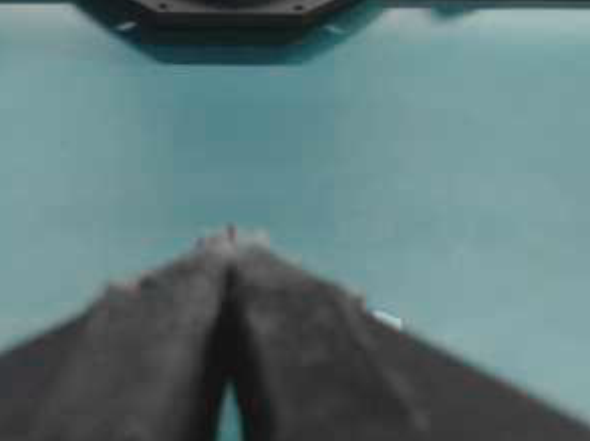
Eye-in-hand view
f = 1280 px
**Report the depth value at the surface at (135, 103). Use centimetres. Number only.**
68.3

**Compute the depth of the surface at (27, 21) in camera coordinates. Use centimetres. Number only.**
75.7

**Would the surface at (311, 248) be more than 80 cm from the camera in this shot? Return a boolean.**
False

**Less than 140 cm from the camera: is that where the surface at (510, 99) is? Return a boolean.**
True

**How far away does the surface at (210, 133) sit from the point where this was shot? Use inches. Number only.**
26.0

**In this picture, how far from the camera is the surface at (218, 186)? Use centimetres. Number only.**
62.0

